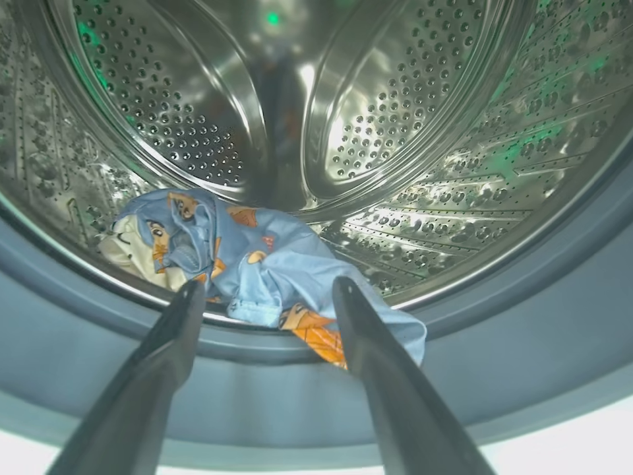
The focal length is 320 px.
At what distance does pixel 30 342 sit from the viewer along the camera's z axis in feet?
0.42

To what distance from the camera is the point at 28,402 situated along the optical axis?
0.11 meters

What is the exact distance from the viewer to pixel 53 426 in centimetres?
11.0

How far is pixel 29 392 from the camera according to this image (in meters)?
0.11

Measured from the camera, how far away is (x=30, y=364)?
4.76 inches

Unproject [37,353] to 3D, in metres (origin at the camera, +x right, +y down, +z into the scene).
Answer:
(-0.122, 0.052, 0.127)

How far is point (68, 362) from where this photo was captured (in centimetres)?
13.5

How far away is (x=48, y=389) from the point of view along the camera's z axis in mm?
120

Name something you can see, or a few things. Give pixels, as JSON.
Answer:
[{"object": "drum", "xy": [172, 99]}, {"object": "clothes", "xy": [251, 257]}]

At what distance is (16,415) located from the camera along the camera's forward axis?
0.342 ft
